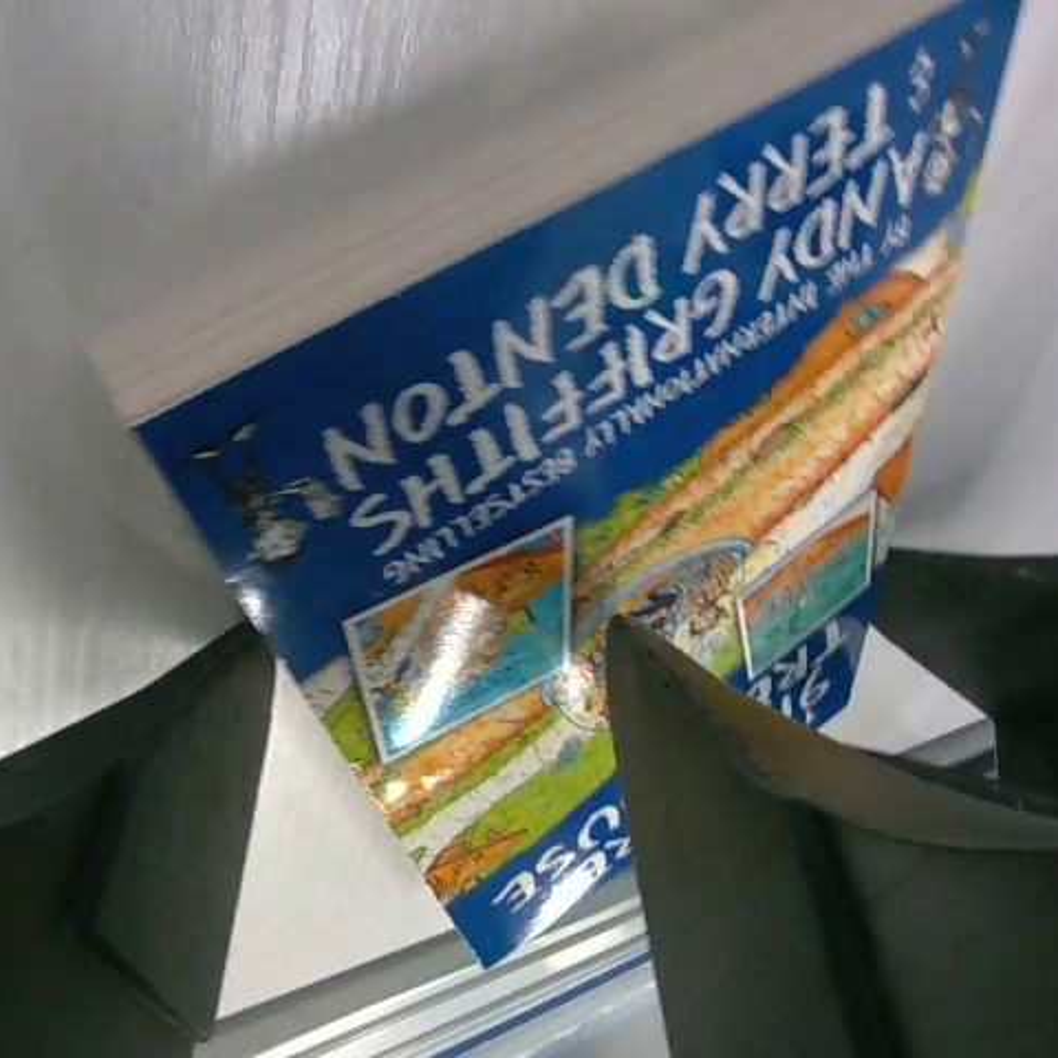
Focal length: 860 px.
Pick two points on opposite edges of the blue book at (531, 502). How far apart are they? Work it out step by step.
Actual size ≈ 12.5 cm
Edges: (283, 658), (964, 231)
Size in pixels = √((964 − 283)² + (658 − 231)²) = 804 px
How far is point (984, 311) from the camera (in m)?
0.199
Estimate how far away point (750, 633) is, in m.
0.182
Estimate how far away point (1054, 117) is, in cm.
16.7
